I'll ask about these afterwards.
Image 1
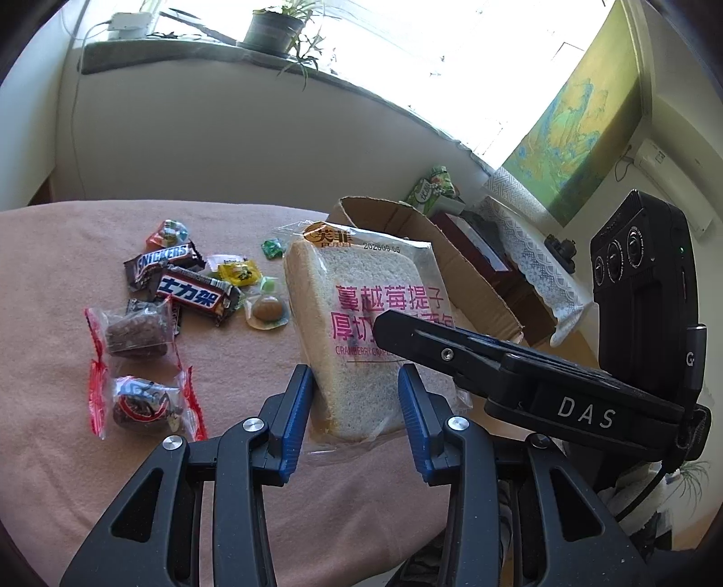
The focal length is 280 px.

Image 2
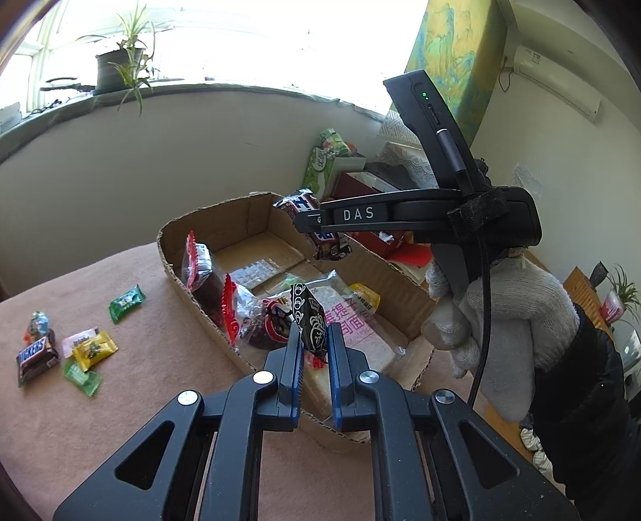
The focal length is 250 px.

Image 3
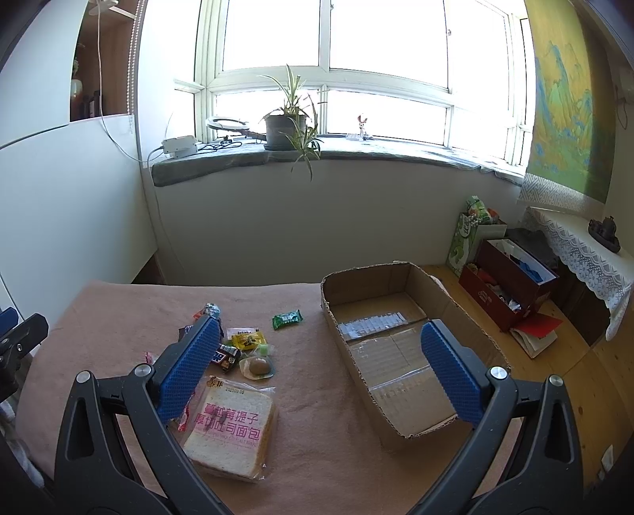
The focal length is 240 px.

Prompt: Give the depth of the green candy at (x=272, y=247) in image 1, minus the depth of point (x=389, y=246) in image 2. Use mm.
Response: -460

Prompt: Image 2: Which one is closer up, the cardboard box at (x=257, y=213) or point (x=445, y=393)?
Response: point (x=445, y=393)

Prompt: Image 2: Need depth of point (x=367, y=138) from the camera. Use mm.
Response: 970

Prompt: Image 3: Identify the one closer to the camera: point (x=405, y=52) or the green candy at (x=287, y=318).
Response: green candy at (x=287, y=318)

